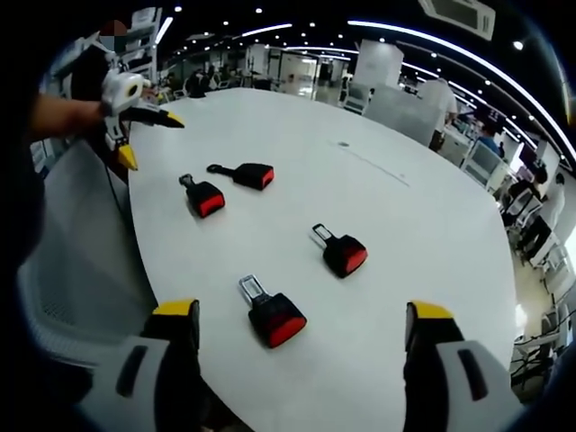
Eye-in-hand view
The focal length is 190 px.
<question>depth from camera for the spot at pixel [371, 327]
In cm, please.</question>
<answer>19.0</answer>
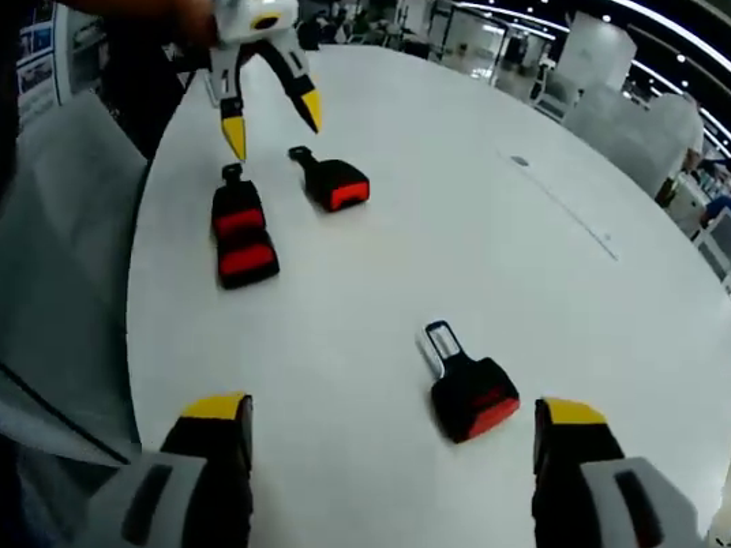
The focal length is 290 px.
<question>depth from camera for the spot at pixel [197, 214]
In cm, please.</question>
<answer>28.0</answer>
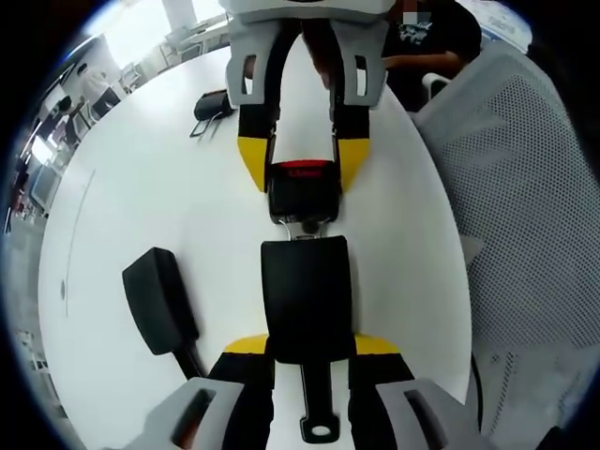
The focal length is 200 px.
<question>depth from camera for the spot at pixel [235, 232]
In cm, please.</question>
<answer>13.9</answer>
